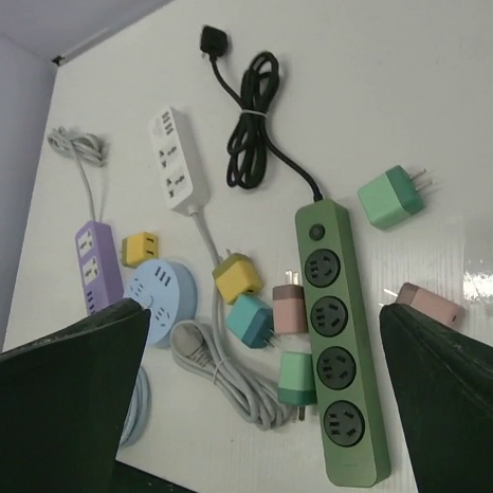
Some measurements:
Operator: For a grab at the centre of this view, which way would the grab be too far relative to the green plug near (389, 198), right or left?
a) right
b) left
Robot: b
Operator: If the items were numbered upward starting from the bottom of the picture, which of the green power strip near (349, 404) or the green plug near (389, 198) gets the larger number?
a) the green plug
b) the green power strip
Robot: a
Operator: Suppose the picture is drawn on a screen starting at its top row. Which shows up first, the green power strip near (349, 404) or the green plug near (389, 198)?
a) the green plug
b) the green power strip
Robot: a
